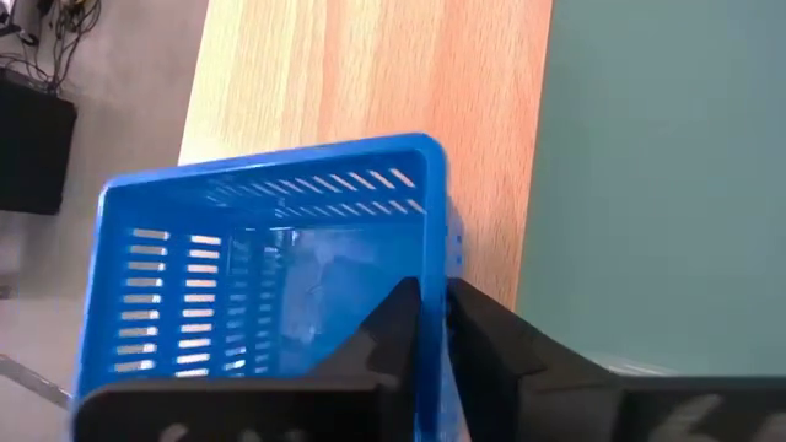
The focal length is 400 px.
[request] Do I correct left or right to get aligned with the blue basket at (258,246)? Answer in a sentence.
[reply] Horizontally, the blue basket at (258,246) is offset from the gripper to the left.
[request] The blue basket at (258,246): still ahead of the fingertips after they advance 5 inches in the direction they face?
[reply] no
